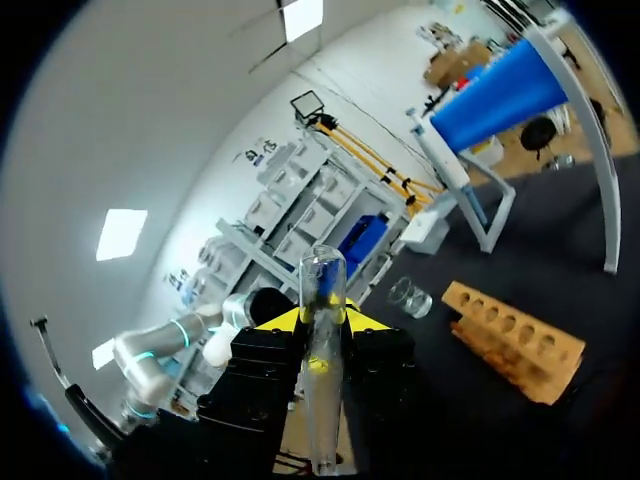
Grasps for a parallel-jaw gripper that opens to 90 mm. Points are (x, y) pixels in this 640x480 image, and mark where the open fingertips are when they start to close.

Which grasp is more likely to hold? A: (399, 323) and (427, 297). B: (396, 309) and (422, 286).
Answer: B

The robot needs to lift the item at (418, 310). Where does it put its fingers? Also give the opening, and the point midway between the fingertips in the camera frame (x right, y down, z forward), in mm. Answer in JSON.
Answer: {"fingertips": [[396, 312], [419, 280]], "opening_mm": 85, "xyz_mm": [182, 137, 418]}

